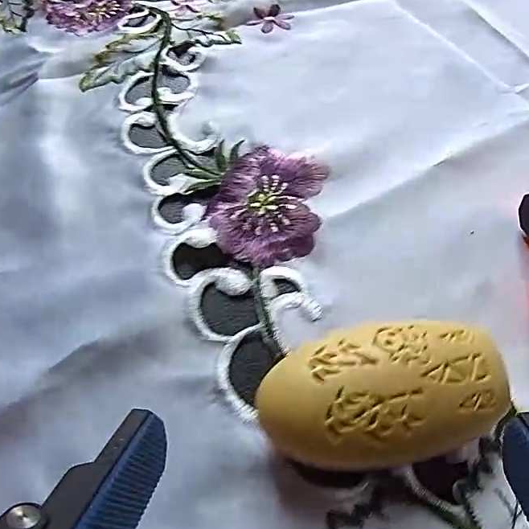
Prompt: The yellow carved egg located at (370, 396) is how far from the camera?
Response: 12.9 centimeters

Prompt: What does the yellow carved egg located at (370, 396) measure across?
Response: 4.2 centimeters

